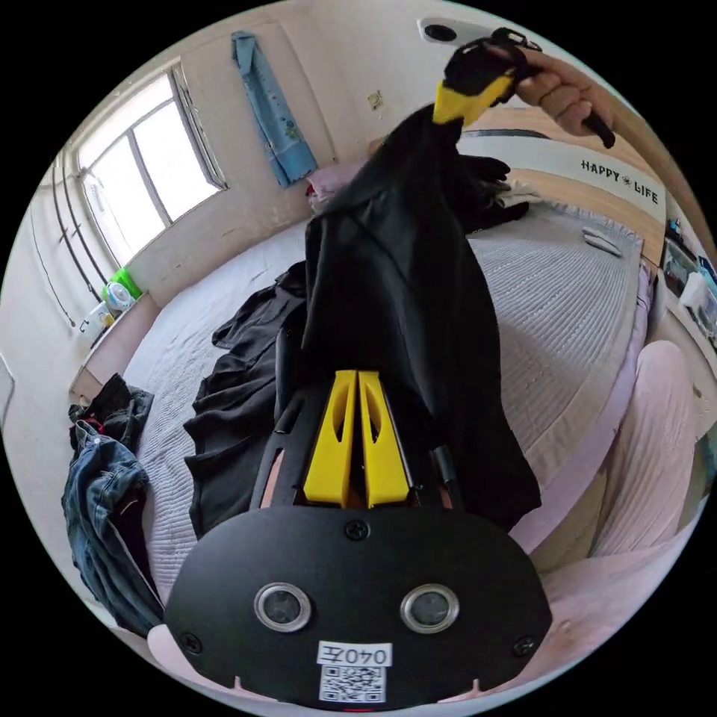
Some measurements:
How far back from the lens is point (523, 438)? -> 200 mm
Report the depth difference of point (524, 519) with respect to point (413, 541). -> 106 mm
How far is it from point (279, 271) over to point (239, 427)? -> 781 mm
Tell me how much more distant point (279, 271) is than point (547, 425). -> 658 mm
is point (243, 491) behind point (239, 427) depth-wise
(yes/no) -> No
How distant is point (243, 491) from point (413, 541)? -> 293 mm
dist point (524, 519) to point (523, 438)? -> 97 mm
